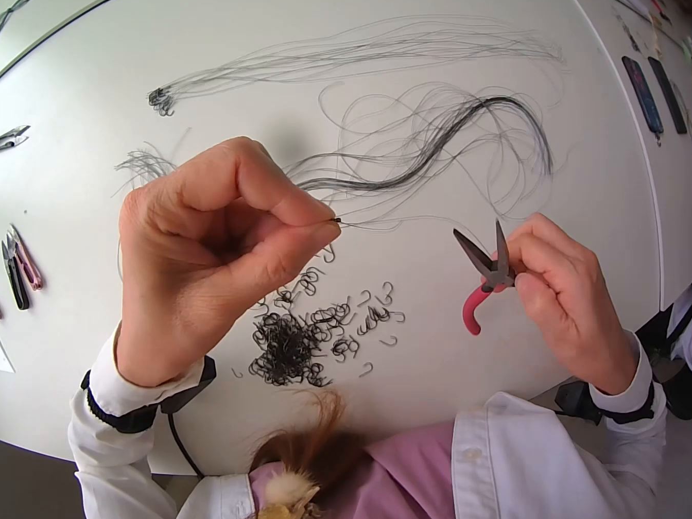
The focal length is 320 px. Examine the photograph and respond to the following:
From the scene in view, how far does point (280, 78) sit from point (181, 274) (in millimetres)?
226

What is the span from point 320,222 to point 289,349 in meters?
0.170

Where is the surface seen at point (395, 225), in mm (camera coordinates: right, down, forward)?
(41, -28, 262)

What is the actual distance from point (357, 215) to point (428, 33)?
21.3 centimetres

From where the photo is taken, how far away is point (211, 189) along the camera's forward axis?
0.293ft

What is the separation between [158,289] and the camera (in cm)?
9.5

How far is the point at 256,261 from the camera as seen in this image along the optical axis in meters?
0.106

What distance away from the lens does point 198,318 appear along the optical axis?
4.00 inches

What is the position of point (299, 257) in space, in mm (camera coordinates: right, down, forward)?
(-16, -1, 110)

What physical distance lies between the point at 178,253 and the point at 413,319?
0.211 meters

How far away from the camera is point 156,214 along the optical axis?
0.086m

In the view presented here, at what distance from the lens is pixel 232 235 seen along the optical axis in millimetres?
123

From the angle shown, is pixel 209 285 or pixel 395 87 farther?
pixel 395 87

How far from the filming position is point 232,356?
0.822 ft

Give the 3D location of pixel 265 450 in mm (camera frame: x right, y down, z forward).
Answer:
(-71, 183, 255)

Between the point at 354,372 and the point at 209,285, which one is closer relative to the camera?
the point at 209,285

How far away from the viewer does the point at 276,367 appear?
251 millimetres

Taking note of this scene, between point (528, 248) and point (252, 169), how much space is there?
0.526ft

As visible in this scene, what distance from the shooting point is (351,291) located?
0.259 meters

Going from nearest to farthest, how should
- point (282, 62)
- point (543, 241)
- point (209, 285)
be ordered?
1. point (209, 285)
2. point (543, 241)
3. point (282, 62)

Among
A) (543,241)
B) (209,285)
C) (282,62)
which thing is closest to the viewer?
(209,285)

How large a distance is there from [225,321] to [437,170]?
0.225 meters

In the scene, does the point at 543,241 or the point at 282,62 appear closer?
the point at 543,241
